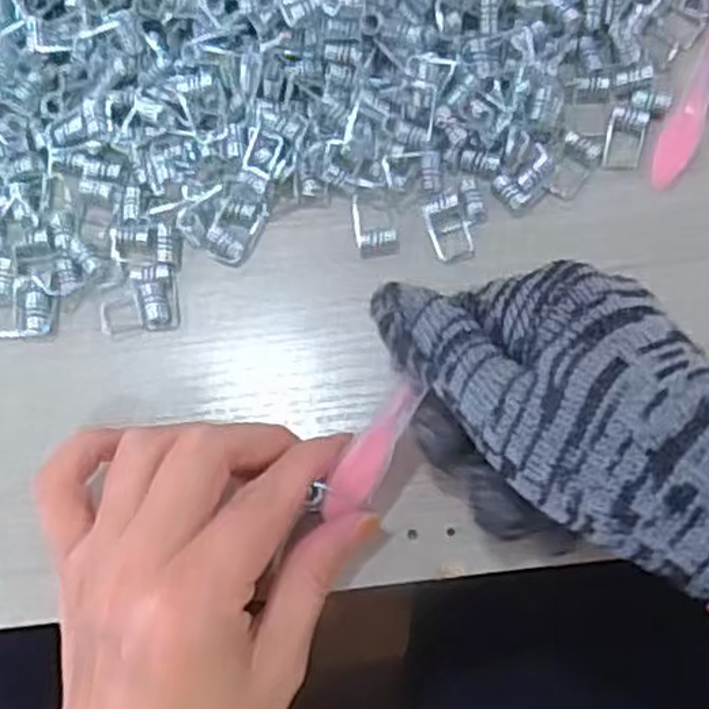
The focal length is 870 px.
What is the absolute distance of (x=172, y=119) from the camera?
326 millimetres

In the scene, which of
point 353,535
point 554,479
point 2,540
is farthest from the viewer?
point 2,540

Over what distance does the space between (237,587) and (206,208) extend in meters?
0.142

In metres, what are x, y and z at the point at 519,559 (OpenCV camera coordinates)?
(0.056, 0.070, 0.291)

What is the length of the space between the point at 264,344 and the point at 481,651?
25.2cm

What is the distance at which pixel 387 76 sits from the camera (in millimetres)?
318

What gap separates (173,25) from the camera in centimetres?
32.6

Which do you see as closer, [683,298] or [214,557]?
[214,557]

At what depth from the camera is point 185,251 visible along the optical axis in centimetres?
32.1

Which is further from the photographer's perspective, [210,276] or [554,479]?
[210,276]

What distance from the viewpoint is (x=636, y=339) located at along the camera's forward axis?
0.762 ft

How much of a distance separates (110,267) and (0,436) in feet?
0.233

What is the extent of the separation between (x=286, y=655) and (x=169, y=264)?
0.143 meters

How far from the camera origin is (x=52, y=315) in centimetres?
31.9

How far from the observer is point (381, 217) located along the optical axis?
0.322m

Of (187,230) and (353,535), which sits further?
(187,230)

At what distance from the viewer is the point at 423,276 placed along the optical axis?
31.6 cm

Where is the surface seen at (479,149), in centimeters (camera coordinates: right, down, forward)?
(4.5, -7.2, 32.0)

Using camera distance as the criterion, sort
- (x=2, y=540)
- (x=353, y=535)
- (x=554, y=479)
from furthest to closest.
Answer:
(x=2, y=540) → (x=353, y=535) → (x=554, y=479)

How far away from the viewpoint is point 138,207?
0.324 m

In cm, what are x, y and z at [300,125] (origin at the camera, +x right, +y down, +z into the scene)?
(-1.9, -7.9, 31.9)

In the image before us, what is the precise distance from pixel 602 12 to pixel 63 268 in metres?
0.214

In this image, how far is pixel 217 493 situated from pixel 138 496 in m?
0.024
